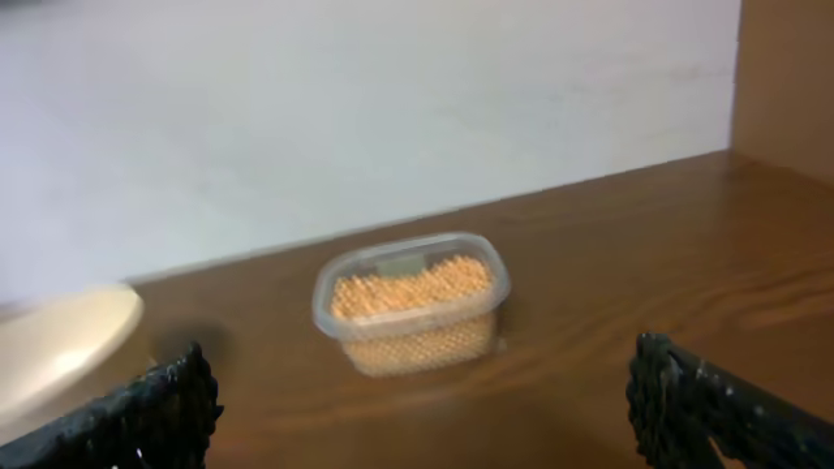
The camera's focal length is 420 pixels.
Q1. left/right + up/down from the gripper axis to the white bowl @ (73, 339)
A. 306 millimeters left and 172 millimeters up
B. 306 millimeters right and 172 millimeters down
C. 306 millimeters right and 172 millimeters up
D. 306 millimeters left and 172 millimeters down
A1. D

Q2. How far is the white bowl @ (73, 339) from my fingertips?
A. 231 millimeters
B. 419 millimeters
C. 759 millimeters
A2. B

